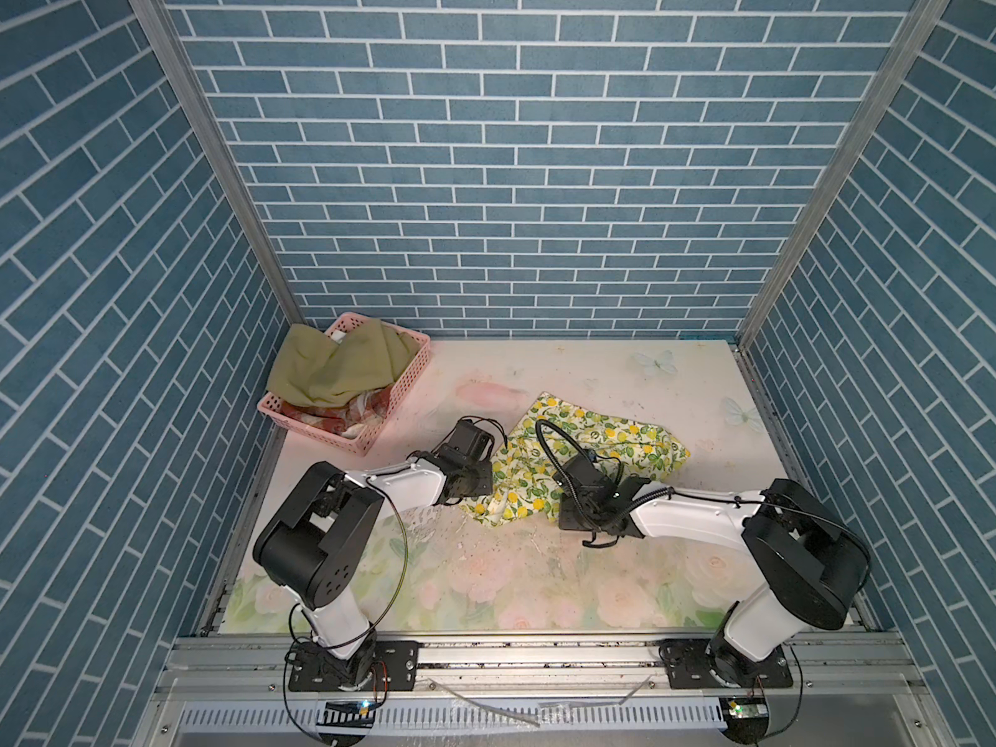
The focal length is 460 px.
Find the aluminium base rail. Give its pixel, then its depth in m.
(468, 694), 0.729 m
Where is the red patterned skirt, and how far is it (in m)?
(366, 408), 0.930 m
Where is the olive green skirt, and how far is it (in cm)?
(307, 368), 108.2 cm
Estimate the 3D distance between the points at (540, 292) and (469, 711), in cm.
87.7
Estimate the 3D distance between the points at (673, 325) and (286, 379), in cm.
98.4
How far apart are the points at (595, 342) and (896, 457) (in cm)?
68.0
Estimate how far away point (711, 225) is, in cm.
102.4
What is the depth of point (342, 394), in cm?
99.6
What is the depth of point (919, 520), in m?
0.745
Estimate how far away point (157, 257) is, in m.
0.740
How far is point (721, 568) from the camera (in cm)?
86.4
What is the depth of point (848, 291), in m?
0.905
